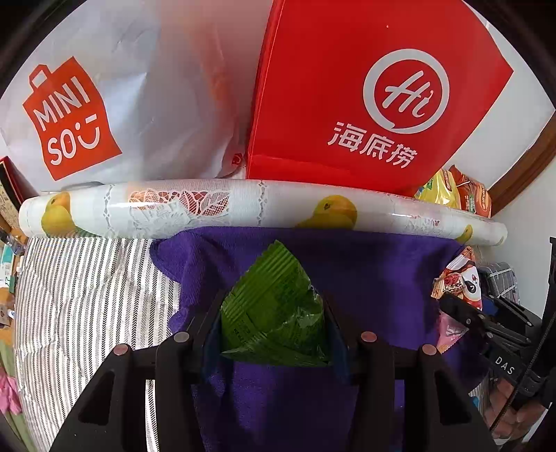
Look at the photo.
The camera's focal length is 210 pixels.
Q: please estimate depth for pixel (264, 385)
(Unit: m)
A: approximately 0.136 m
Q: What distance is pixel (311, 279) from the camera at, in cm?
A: approximately 18.1 cm
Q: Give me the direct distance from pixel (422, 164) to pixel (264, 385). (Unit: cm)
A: approximately 26.2 cm
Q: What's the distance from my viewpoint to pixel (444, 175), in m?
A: approximately 0.264 m
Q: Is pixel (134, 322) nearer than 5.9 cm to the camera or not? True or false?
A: false
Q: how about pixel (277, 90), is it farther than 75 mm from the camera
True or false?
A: true
